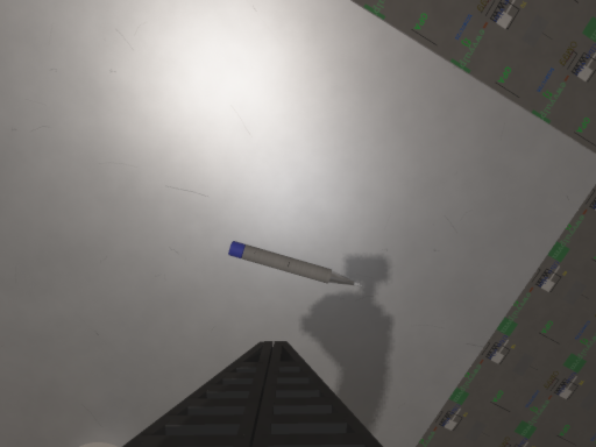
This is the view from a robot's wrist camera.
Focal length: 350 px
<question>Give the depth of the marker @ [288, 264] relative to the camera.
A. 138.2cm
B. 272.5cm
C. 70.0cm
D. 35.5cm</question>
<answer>D</answer>
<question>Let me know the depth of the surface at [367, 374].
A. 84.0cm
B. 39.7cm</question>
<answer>B</answer>
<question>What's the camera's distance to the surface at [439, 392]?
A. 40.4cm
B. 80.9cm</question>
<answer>A</answer>
